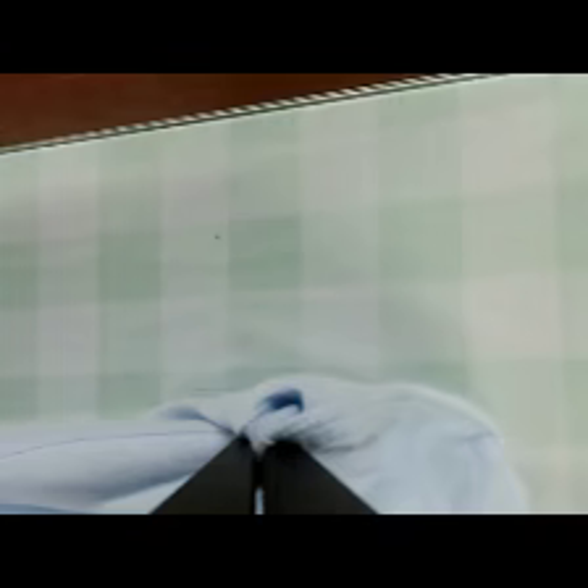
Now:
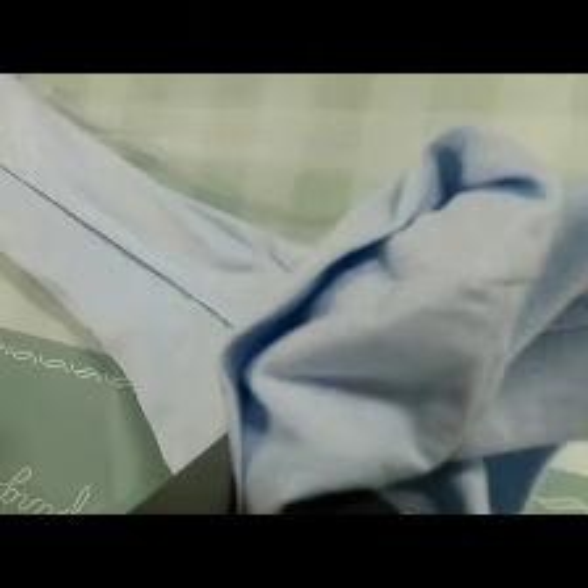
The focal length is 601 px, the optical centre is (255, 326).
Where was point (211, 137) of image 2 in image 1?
out of view
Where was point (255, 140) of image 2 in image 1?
out of view
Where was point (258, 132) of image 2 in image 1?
out of view
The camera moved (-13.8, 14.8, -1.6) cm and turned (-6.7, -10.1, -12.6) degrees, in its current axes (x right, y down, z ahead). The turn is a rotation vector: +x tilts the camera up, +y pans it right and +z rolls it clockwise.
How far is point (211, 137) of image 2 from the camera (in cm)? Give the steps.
In image 1: out of view, so can't triangulate
Estimated depth ≈ 44.6 cm
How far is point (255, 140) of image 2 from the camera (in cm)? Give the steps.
In image 1: out of view, so can't triangulate
Estimated depth ≈ 43.0 cm
